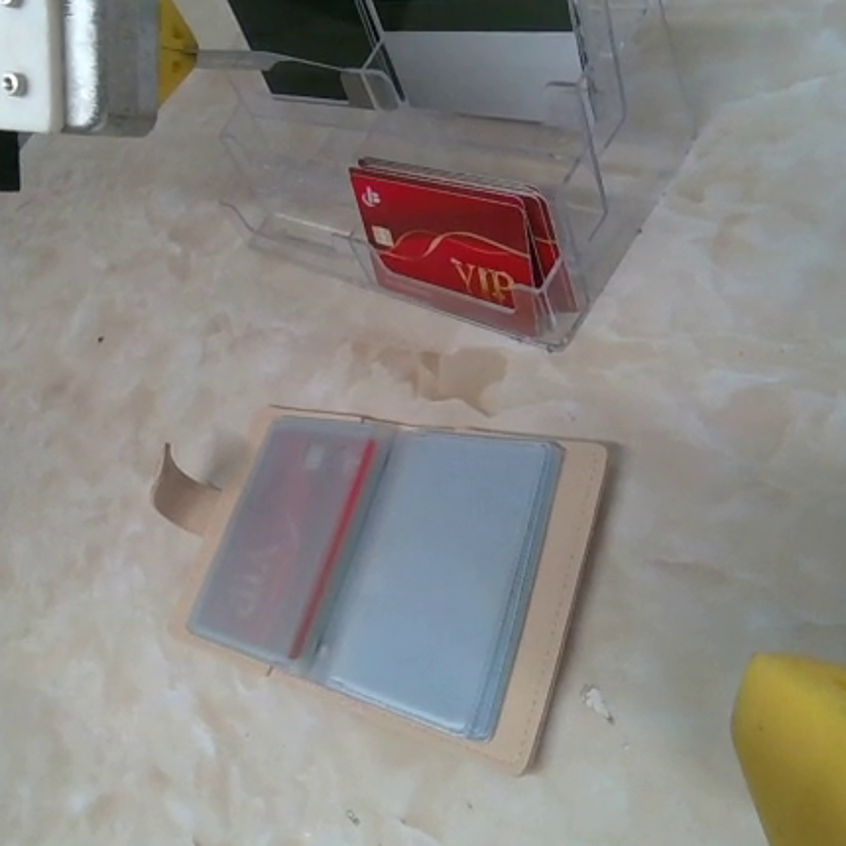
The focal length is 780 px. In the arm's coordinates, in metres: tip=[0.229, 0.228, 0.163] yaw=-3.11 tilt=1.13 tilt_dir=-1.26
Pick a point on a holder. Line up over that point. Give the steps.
Holder: pixel (547, 593)
Spot straight below the gripper: (647, 818)
Offset right in the picture ≈ -0.015 m
Offset up in the picture ≈ 0.064 m
Picture right, in the arm's axes = (cos(yaw), sin(yaw)) = (cos(-3.11), sin(-3.11)) = (-1.000, -0.032)
Picture up, in the arm's axes = (-sin(yaw), cos(yaw)) = (0.032, -1.000)
Move = offset right * picture right + offset up * picture up = -0.015 * (-1.000, -0.032) + 0.064 * (0.032, -1.000) = (0.017, -0.064) m
New position = tip + move = (0.229, 0.228) + (0.017, -0.064) = (0.246, 0.164) m
Length of the move = sqrt(0.017^2 + (-0.064)^2) = 0.066 m
Already lined up (within 0.02 m)? 0.066 >= 0.02, so no
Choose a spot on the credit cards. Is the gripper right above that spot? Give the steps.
Credit cards: pixel (288, 536)
Spot straight below the gripper: (647, 818)
Offset right in the picture ≈ -0.110 m
Offset up in the picture ≈ 0.104 m
Picture right, in the arm's axes = (cos(yaw), sin(yaw)) = (cos(-3.11), sin(-3.11)) = (-1.000, -0.032)
Picture up, in the arm's axes = (-sin(yaw), cos(yaw)) = (0.032, -1.000)
Move = offset right * picture right + offset up * picture up = -0.110 * (-1.000, -0.032) + 0.104 * (0.032, -1.000) = (0.113, -0.100) m
New position = tip + move = (0.229, 0.228) + (0.113, -0.100) = (0.342, 0.128) m
Length of the move = sqrt(0.113^2 + (-0.100)^2) = 0.151 m
Lined up (within 0.02 m)? 0.151 >= 0.02, so no
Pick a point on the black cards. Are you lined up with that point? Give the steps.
Black cards: pixel (302, 10)
Spot straight below the gripper: (647, 818)
Offset right in the picture ≈ -0.053 m
Offset up in the picture ≈ 0.291 m
Picture right, in the arm's axes = (cos(yaw), sin(yaw)) = (cos(-3.11), sin(-3.11)) = (-1.000, -0.032)
Picture up, in the arm's axes = (-sin(yaw), cos(yaw)) = (0.032, -1.000)
Move = offset right * picture right + offset up * picture up = -0.053 * (-1.000, -0.032) + 0.291 * (0.032, -1.000) = (0.062, -0.289) m
New position = tip + move = (0.229, 0.228) + (0.062, -0.289) = (0.291, -0.061) m
Length of the move = sqrt(0.062^2 + (-0.289)^2) = 0.296 m
Lined up (within 0.02 m)? 0.296 >= 0.02, so no
